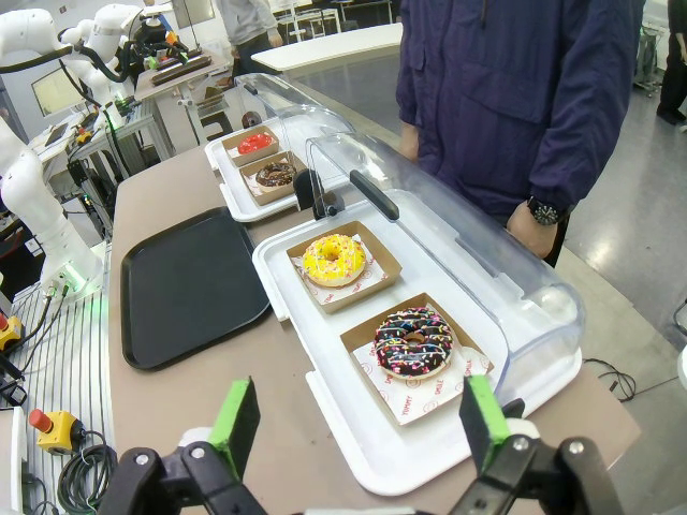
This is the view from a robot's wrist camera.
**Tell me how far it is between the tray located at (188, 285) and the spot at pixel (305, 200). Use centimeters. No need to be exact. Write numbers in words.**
Twenty-seven centimetres

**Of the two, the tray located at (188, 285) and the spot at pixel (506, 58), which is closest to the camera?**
The spot at pixel (506, 58)

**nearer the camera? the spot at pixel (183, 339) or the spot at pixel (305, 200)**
The spot at pixel (183, 339)

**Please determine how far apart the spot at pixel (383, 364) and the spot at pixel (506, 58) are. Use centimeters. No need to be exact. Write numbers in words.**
Forty-six centimetres

